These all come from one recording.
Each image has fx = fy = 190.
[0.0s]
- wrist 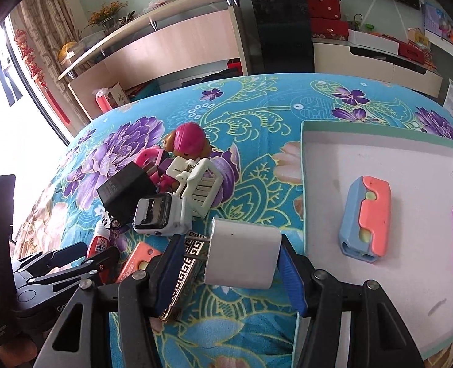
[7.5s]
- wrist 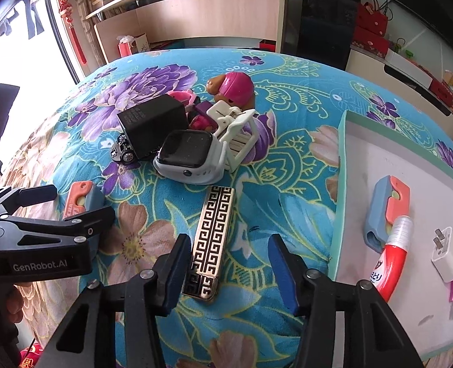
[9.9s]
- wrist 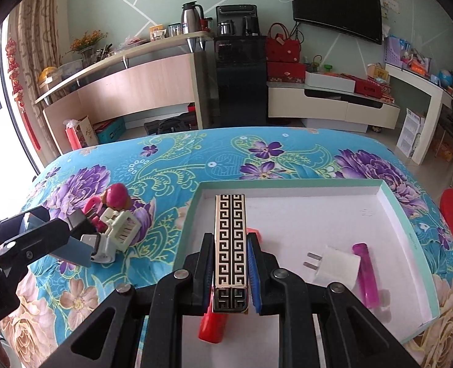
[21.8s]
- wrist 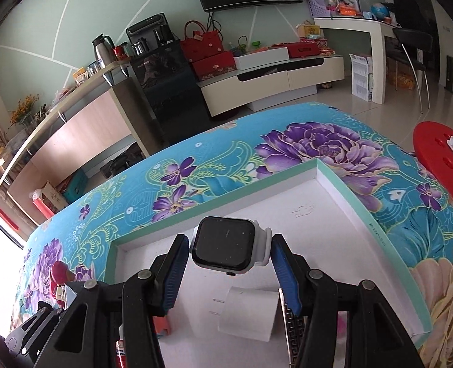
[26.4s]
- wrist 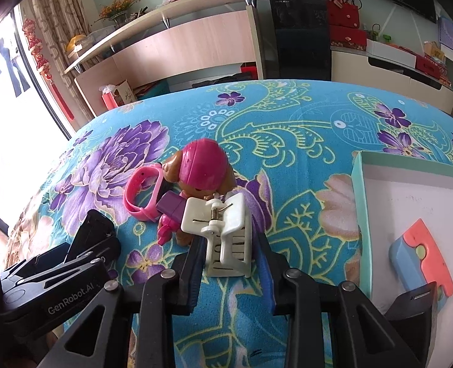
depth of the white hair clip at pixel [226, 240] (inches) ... 3.7
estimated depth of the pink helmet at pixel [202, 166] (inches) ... 4.2
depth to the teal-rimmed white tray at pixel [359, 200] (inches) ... 4.3
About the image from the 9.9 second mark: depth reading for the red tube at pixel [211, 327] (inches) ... 4.4
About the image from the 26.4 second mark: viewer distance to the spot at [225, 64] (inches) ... 45.3
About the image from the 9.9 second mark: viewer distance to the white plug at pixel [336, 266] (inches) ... 5.7
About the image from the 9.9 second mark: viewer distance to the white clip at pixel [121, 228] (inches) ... 8.5
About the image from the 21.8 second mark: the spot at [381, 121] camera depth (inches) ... 36.5
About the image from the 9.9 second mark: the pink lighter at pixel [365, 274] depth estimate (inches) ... 5.6
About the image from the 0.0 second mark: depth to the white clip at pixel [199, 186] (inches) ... 6.9
